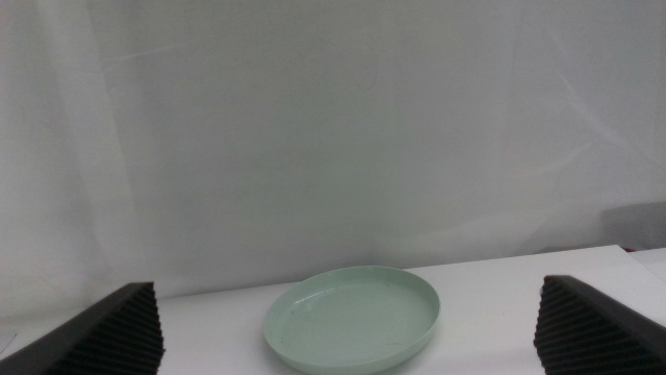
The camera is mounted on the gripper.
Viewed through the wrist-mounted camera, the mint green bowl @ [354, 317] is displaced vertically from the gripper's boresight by 24cm down.
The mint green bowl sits 51cm from the camera.
